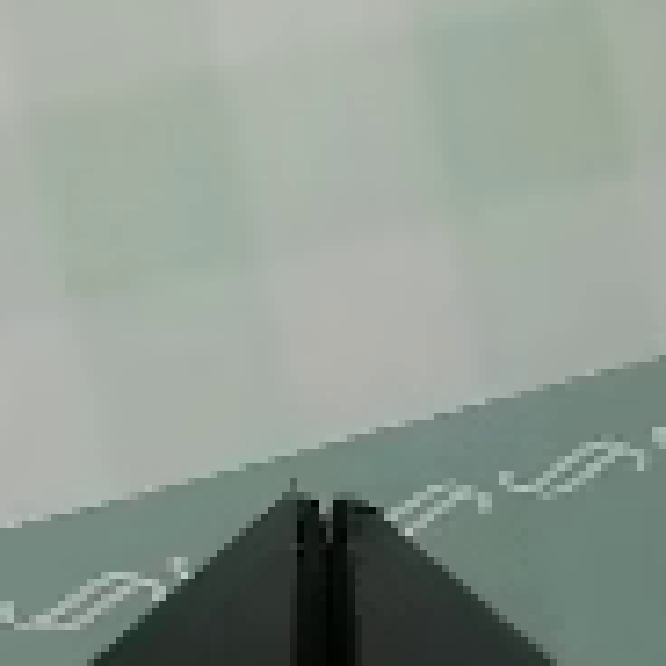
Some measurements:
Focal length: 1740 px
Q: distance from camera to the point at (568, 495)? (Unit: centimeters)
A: 36.6 cm
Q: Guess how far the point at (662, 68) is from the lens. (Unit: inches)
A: 14.0 in
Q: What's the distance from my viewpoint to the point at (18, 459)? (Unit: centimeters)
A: 34.4 cm
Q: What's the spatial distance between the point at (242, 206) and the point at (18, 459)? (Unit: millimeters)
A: 67 mm
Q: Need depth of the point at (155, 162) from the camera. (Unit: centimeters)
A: 33.9 cm
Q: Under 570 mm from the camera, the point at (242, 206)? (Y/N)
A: Y
